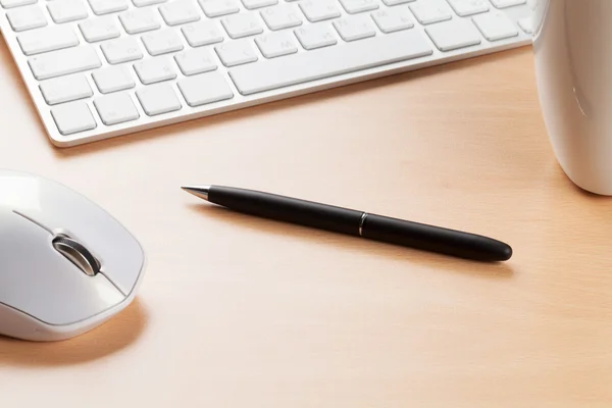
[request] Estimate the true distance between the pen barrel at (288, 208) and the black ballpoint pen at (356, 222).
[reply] 1 inch
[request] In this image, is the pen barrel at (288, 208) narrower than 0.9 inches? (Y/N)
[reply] Y
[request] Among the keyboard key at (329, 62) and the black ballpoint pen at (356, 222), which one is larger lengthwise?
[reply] the black ballpoint pen
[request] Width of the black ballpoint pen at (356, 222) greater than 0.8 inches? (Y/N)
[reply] N
